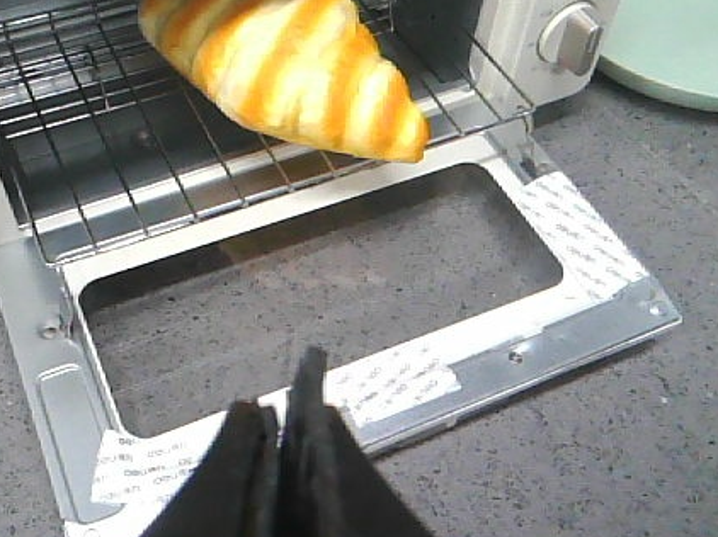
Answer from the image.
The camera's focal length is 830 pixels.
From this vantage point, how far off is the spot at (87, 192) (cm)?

41.7 centimeters

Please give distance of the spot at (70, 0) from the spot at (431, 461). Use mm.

350 millimeters

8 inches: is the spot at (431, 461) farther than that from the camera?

Yes

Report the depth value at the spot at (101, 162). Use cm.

43.8 centimeters

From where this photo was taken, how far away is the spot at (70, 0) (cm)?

50.4 centimeters

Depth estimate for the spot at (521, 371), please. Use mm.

372 millimeters

